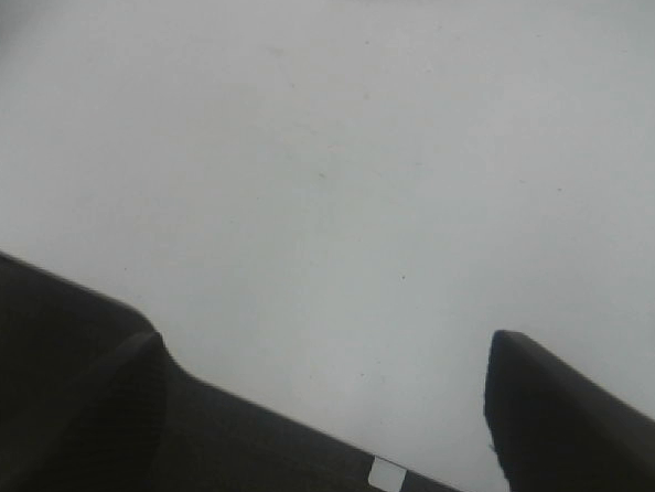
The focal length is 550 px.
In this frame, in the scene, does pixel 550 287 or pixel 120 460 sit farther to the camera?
pixel 550 287

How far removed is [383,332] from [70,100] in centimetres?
28.4

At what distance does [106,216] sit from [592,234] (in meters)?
0.357

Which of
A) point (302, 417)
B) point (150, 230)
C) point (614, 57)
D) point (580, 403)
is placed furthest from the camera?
point (614, 57)

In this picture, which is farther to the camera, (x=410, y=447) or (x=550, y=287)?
(x=550, y=287)

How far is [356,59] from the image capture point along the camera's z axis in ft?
1.478

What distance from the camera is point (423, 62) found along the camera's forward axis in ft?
1.502

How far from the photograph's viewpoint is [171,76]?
1.396ft

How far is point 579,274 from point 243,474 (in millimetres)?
273

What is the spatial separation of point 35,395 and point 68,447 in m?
0.304

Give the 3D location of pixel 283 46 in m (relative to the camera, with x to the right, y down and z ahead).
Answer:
(-0.036, -0.162, 0.446)

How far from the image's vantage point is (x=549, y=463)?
9.5cm

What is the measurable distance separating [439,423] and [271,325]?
0.125 m

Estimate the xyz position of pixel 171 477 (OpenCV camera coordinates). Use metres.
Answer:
(-0.092, 0.136, 0.332)

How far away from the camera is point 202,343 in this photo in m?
0.361

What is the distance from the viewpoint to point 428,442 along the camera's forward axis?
35.5cm

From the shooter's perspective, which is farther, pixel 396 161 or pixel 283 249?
pixel 396 161

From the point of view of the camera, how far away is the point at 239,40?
44.4 cm

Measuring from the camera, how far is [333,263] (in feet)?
1.279

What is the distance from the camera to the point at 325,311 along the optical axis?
377 mm

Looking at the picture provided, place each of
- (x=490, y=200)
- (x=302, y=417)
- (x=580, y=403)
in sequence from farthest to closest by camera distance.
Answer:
(x=490, y=200), (x=302, y=417), (x=580, y=403)

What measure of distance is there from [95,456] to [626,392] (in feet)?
1.269

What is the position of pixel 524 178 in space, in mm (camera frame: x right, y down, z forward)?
(154, -53, 432)
